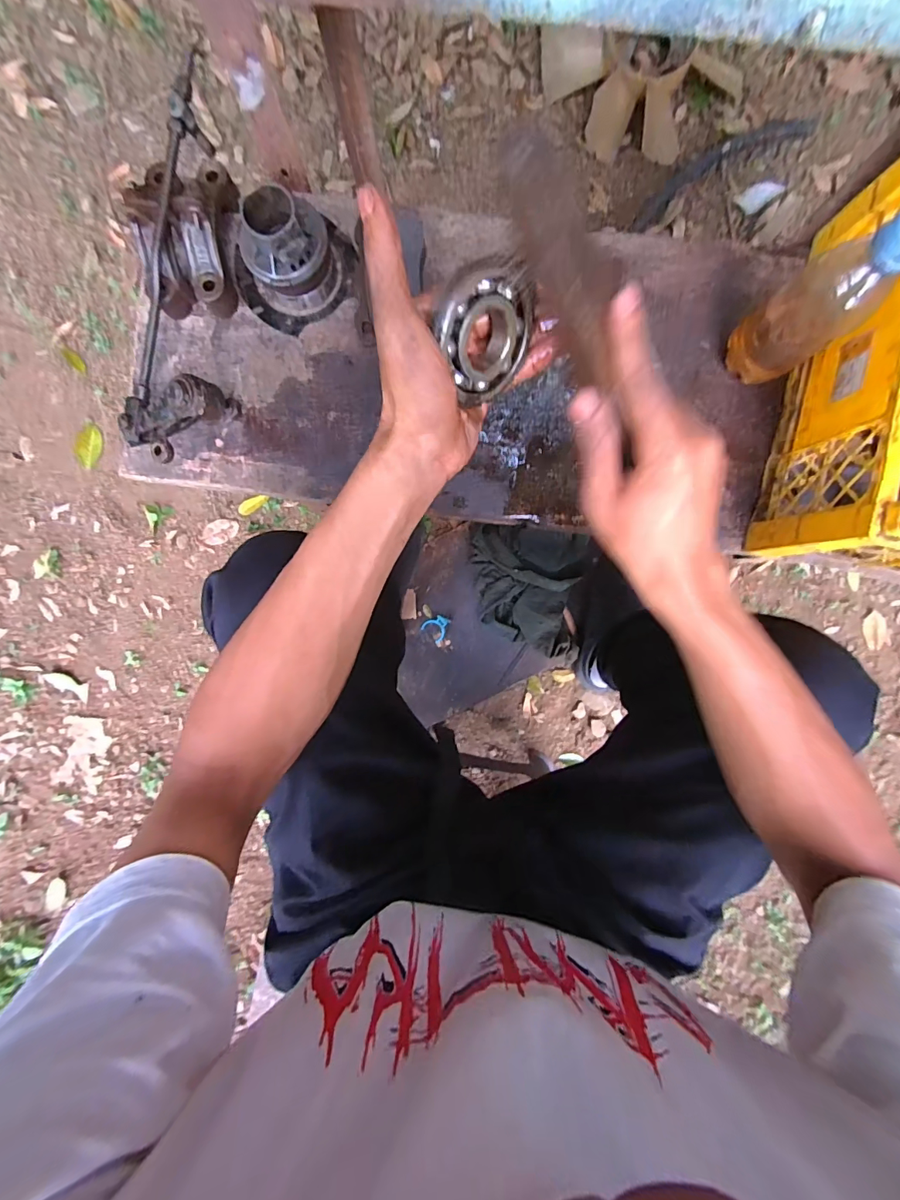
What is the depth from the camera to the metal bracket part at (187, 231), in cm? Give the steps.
Opposite edges: (177, 176), (177, 320)
Real size across the line of sight ≈ 12.9 cm
Size in pixels = 320 − 176 = 144 px
Focal length ≈ 440 px
Distance = focal length × real size / size in pixels = 440 × 12.9 / 144 = 39.4 cm
